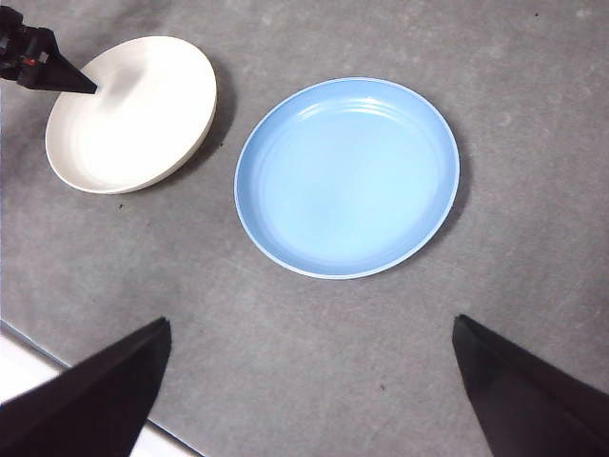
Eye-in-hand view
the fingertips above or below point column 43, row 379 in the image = Above.
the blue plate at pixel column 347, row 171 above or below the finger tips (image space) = Above.
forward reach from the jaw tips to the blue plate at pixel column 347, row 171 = 11 inches.
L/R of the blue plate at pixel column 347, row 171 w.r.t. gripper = Right.
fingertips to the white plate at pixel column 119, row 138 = 17 inches.
